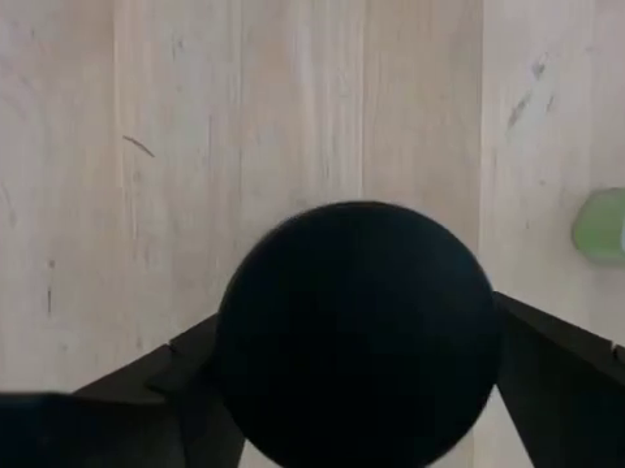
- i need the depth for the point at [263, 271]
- Maybe 66 mm.
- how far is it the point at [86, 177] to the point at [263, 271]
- ~124 mm
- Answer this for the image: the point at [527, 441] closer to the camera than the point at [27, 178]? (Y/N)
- Y
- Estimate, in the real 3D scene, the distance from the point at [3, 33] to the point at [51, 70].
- Looks like 21 mm.
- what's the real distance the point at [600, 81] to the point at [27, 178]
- I get 226 mm.
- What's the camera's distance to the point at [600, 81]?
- The camera is 164 mm from the point at [600, 81].
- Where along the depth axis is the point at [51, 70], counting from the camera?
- It's about 158 mm away.
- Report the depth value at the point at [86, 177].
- Depth: 160 mm.
